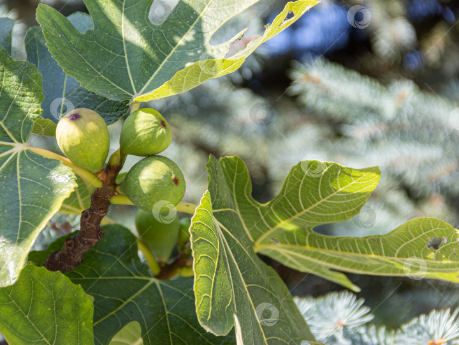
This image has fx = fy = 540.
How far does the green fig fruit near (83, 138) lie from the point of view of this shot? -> It's roughly 37 centimetres from the lens.
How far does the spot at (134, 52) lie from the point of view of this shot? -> It's roughly 44 centimetres from the lens.
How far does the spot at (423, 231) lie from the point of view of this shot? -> It's roughly 45 centimetres from the lens.
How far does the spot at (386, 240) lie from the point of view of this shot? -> It's roughly 47 centimetres from the lens.
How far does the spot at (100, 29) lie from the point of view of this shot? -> It's roughly 44 centimetres from the lens.
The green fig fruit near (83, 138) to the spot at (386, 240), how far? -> Just about 28 centimetres.
